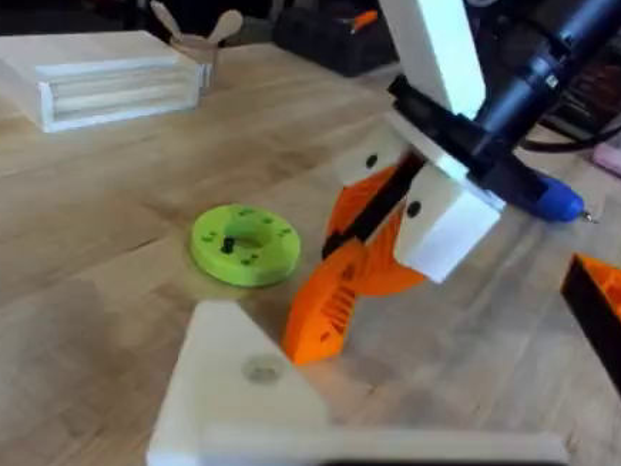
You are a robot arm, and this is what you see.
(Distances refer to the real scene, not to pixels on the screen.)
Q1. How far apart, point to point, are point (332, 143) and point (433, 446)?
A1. 59.8 cm

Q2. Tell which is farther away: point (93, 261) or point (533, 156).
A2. Point (533, 156)

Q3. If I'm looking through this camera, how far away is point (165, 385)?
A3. 32.4 cm

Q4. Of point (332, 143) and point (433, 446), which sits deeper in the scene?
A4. Point (332, 143)

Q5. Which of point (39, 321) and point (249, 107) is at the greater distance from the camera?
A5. Point (249, 107)

